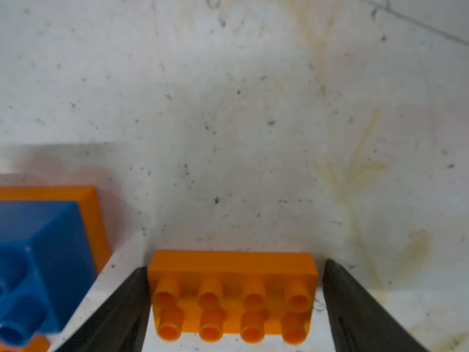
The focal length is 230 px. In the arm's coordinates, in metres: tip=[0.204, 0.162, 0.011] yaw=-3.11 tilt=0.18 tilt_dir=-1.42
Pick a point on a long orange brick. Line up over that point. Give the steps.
Long orange brick: pixel (233, 298)
Going straight down, the gripper lands at: (236, 279)
Error right in the picture ~ -0.001 m
Error up in the picture ~ -0.002 m
Picture right, in the arm's axes = (cos(yaw), sin(yaw)) = (cos(-3.11), sin(-3.11)) = (-1.000, -0.032)
Picture up, in the arm's axes = (-sin(yaw), cos(yaw)) = (0.032, -1.000)
Move = error right * picture right + error up * picture up = -0.001 * (-1.000, -0.032) + (-0.002) * (0.032, -1.000) = (0.001, 0.002) m
Goal = tip + move = (0.204, 0.162) + (0.001, 0.002) = (0.205, 0.164) m
Distance to move = sqrt(0.001**2 + 0.002**2) = 0.002 m
Already lined up (within 0.02 m)? 0.002 < 0.02, so yes
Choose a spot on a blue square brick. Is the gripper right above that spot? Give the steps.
Blue square brick: pixel (17, 249)
Going straight down, the gripper lands at: (236, 279)
Error right in the picture ~ -0.056 m
Error up in the picture ~ 0.035 m
Picture right, in the arm's axes = (cos(yaw), sin(yaw)) = (cos(-3.11), sin(-3.11)) = (-1.000, -0.032)
Picture up, in the arm's axes = (-sin(yaw), cos(yaw)) = (0.032, -1.000)
Move = error right * picture right + error up * picture up = -0.056 * (-1.000, -0.032) + 0.035 * (0.032, -1.000) = (0.057, -0.033) m
Goal = tip + move = (0.204, 0.162) + (0.057, -0.033) = (0.261, 0.129) m
Distance to move = sqrt(0.057**2 + (-0.033)**2) = 0.066 m
Lined up (within 0.02 m)? 0.066 >= 0.02, so no
